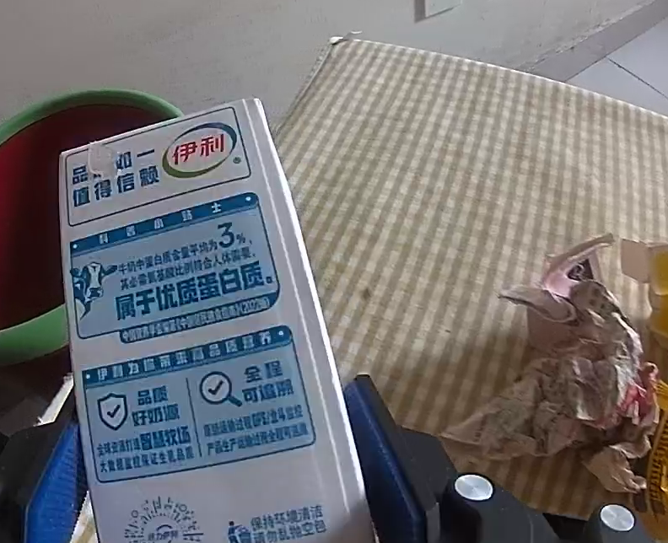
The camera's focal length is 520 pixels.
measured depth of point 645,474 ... 18.5 cm
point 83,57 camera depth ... 47.2 cm
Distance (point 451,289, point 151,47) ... 43.7 cm
